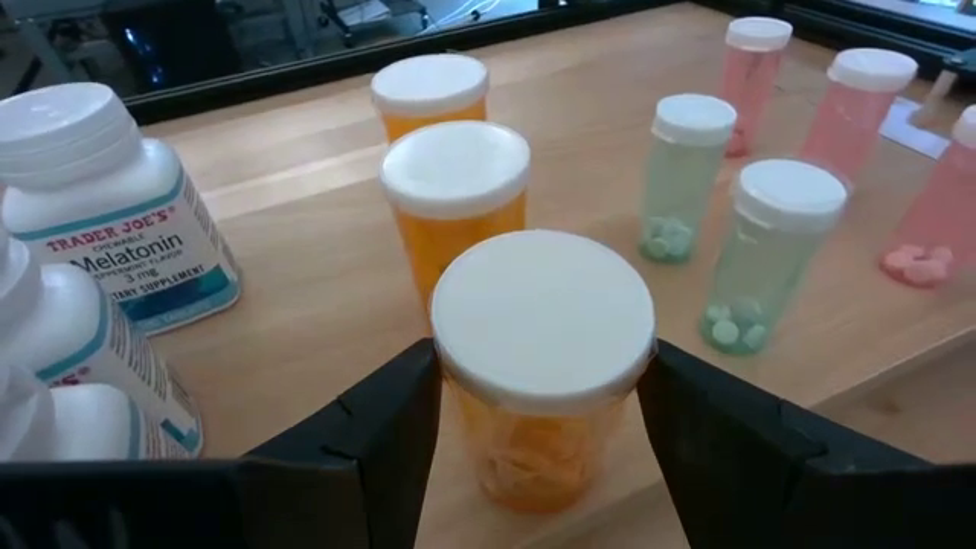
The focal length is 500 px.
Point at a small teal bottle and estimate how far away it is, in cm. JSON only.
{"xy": [696, 116], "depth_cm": 16.3}
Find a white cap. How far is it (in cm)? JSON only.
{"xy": [540, 304], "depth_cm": 10.0}
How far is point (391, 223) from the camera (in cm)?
23.4
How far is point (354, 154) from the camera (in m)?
0.370
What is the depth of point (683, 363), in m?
0.088
